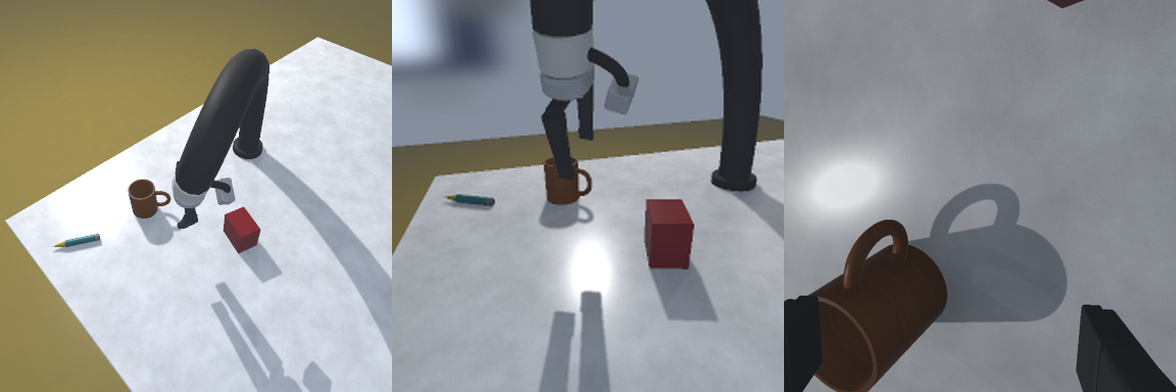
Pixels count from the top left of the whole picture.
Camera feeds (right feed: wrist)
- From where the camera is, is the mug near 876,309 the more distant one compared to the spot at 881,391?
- no
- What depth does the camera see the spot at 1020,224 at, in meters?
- Somewhere near 0.243 m.
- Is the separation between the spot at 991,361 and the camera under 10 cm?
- no
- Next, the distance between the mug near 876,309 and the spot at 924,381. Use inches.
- They're about 5.1 in apart.
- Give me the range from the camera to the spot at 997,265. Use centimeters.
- Depth: 25.8 cm.
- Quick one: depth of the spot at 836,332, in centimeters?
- 27.0 cm.
